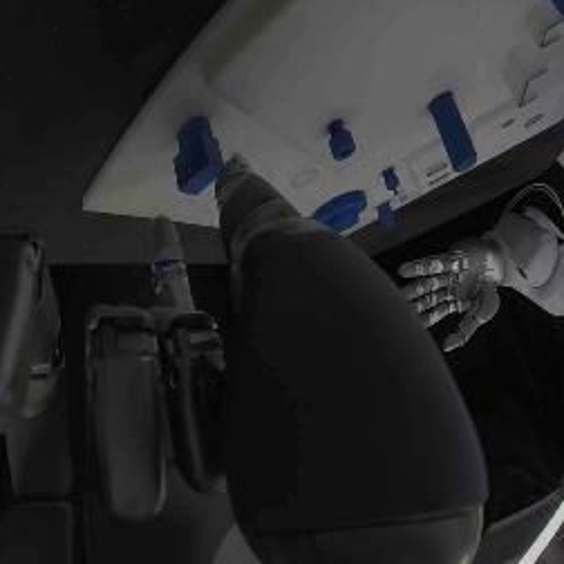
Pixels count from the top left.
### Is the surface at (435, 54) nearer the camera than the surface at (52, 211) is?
yep

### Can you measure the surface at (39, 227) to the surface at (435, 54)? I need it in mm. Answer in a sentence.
The segment joining the surface at (39, 227) and the surface at (435, 54) has a length of 257 millimeters.

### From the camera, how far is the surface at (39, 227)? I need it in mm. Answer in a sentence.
From where the picture was taken, the surface at (39, 227) is about 166 millimeters away.

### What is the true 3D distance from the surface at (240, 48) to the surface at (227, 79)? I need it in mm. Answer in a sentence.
Between the surface at (240, 48) and the surface at (227, 79), the distance is 12 millimeters.

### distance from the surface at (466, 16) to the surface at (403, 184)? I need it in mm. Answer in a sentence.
The distance from the surface at (466, 16) to the surface at (403, 184) is 241 millimeters.

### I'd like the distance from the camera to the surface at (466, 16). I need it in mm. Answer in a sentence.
The distance from the camera to the surface at (466, 16) is 101 millimeters.

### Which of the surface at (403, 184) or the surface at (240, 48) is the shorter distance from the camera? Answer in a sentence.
Between the surface at (403, 184) and the surface at (240, 48), the one more in the foreground is the surface at (240, 48).

